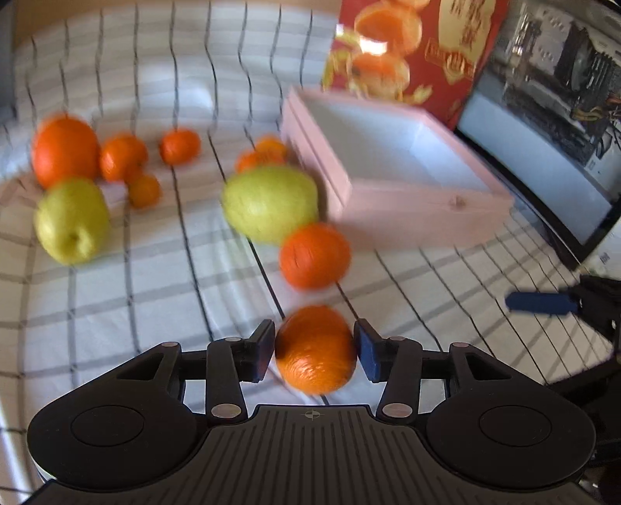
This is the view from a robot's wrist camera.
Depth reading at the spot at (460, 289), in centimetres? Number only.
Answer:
23.5
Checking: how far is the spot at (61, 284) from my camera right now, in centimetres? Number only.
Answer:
15.2
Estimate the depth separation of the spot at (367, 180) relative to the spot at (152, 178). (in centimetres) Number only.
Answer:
9.7
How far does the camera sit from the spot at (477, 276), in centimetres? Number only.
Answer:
25.2
